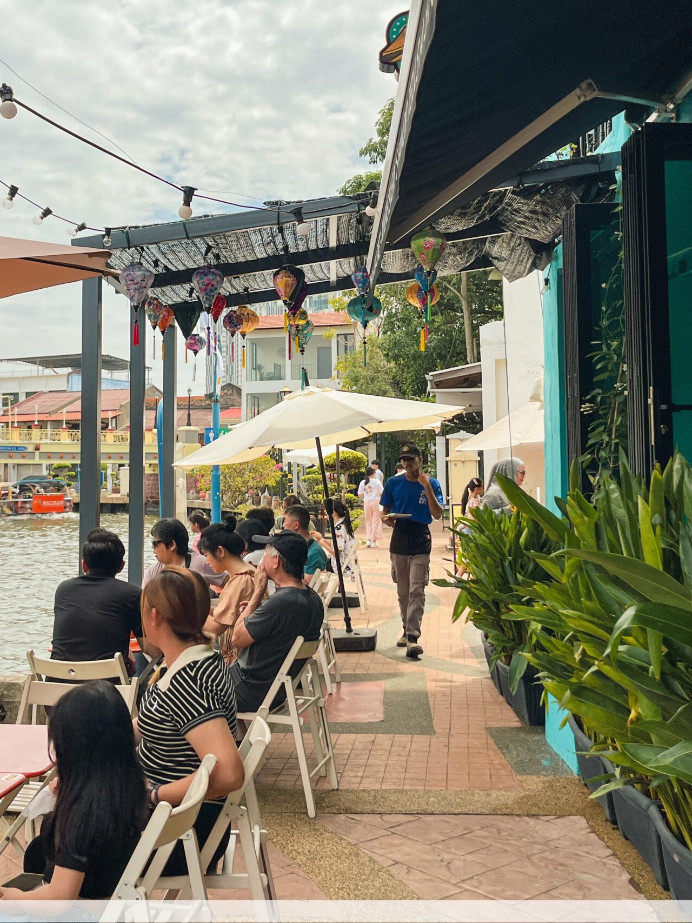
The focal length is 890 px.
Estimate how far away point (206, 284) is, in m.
6.81
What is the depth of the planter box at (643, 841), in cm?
296.5
